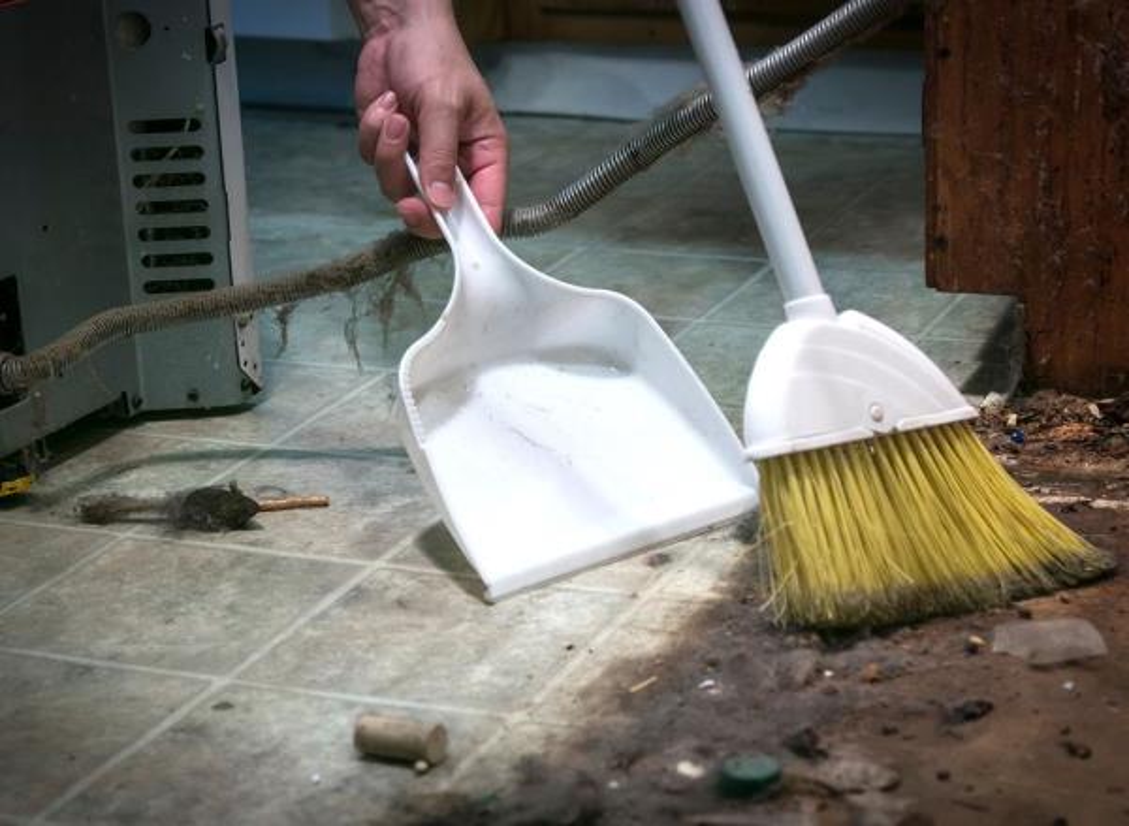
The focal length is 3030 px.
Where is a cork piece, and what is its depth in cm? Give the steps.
Position in the image: (401, 738)
Opposite edges: (354, 732), (446, 746)
Span in the image = sqrt((446 - 354)**2 + (746 - 732)**2) = 93 px
True span ~ 5.2 cm
Distance from the camera = focal length * true span / span in the image = 3030 * 5.2 / 93 = 169.4 cm
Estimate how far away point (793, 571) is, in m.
1.795
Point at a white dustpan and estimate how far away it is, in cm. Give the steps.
Position in the image: (557, 420)
Opposite edges: (411, 164), (674, 537)
Span in the image = sqrt((674 - 411)**2 + (537 - 164)**2) = 456 px
True span ~ 29.7 cm
Distance from the camera = focal length * true span / span in the image = 3030 * 29.7 / 456 = 197.3 cm
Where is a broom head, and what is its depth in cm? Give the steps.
Position in the image: (889, 486)
Opposite edges: (757, 362), (1009, 599)
Span in the image = sqrt((1009 - 757)**2 + (599 - 362)**2) = 346 px
True span ~ 20.5 cm
Distance from the camera = focal length * true span / span in the image = 3030 * 20.5 / 346 = 179.5 cm
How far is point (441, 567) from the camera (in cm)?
195.1
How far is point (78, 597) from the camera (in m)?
1.945
